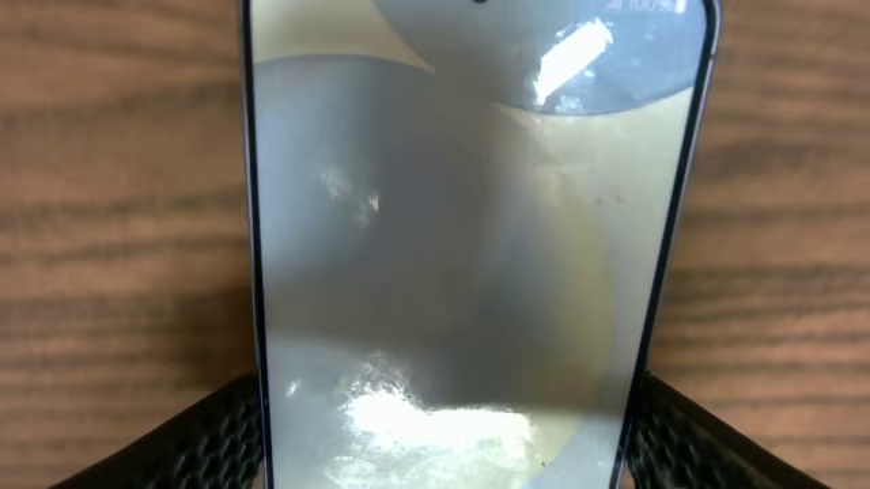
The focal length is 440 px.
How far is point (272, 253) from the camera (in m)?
0.084
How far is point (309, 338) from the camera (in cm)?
8.9
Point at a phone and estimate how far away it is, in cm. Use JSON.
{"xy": [472, 127], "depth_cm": 8.1}
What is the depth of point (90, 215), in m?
0.086
